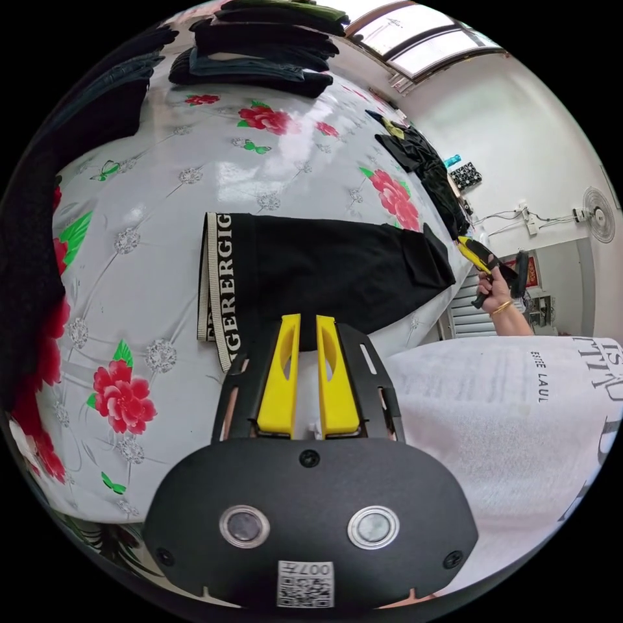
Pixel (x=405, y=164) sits 55.2 cm from the camera.
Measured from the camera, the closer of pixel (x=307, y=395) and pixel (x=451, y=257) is pixel (x=307, y=395).
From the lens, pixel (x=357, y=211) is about 33.8 cm away.
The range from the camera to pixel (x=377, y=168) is 43.0 cm.
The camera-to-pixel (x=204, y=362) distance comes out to 17.9 cm.
